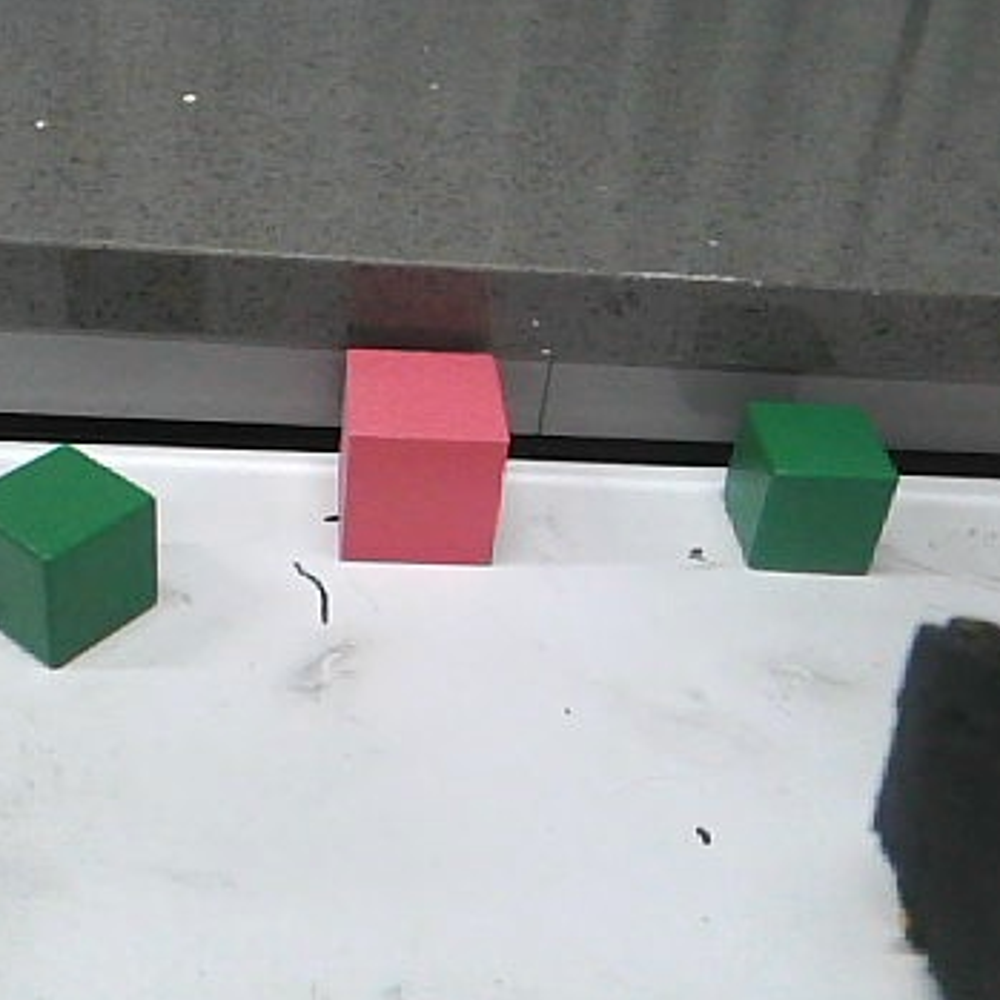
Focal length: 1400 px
Suppose the robot picks up the green cube at pixel (61,534), then the pink cube at pixel (422,448). Which way does its hand move between the picks, left or right?
right
If the green cube at pixel (61,534) is tapped gently on its left side as the camera sees it, so it shifts a bit, are the pink cube at pixel (422,448) and the green cube at pixel (61,534) closer together or further apart afterwards?
closer together
